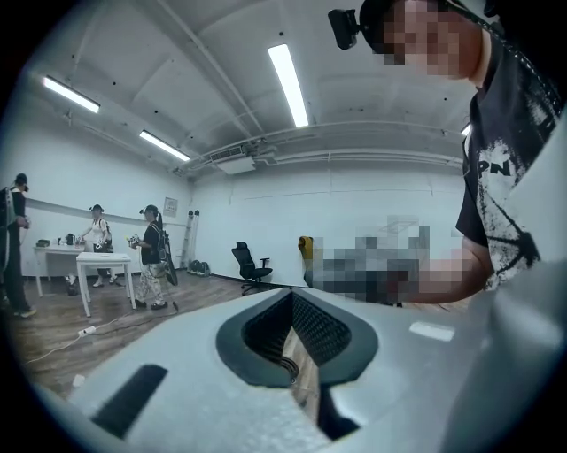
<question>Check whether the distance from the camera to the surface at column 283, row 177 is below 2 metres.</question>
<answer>No.</answer>
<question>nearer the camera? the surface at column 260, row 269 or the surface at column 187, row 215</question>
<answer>The surface at column 260, row 269.</answer>
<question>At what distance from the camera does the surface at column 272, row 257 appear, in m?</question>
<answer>About 3.07 metres.</answer>
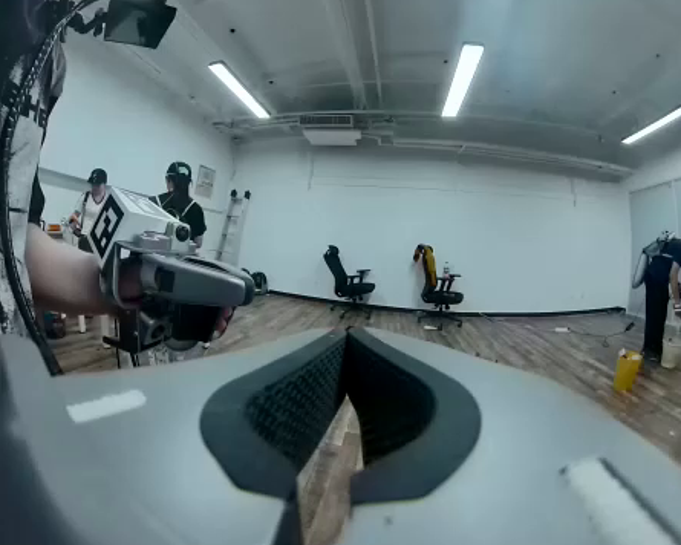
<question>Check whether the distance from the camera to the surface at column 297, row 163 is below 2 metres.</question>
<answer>No.</answer>
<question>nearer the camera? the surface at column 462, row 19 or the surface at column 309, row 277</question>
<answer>The surface at column 462, row 19.</answer>
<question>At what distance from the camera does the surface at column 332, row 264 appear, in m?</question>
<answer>About 3.87 metres.</answer>
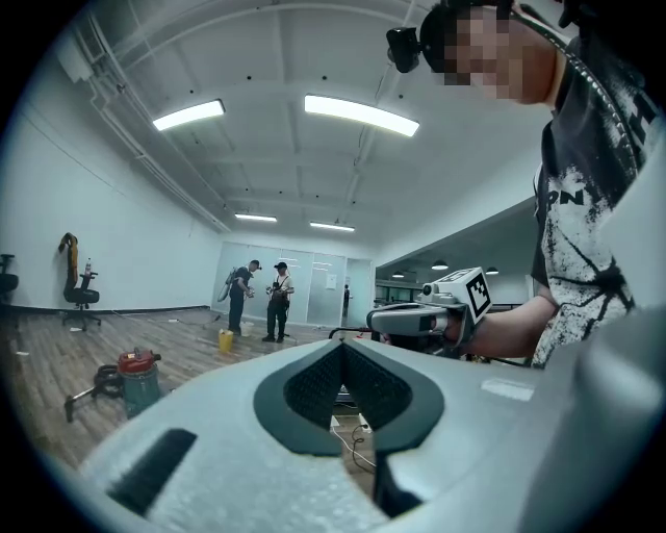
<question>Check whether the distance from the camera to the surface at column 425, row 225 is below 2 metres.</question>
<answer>No.</answer>
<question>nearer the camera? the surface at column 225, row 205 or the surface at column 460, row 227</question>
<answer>The surface at column 460, row 227.</answer>
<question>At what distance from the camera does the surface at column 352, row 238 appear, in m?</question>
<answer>About 5.45 metres.</answer>
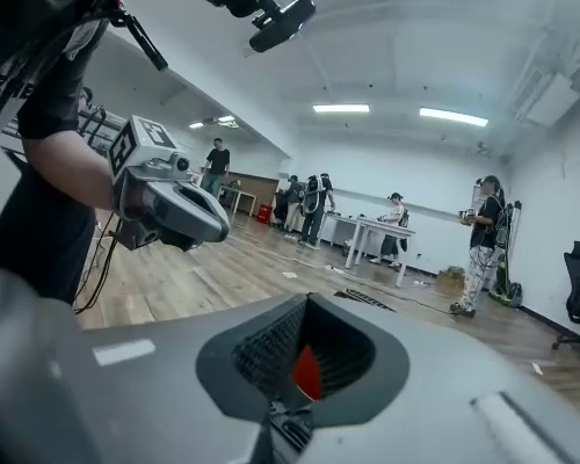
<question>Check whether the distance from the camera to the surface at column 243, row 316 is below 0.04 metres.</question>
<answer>No.</answer>
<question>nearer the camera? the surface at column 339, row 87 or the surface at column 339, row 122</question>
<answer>The surface at column 339, row 87.</answer>
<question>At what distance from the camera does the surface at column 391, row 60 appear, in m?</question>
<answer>About 1.87 metres.</answer>
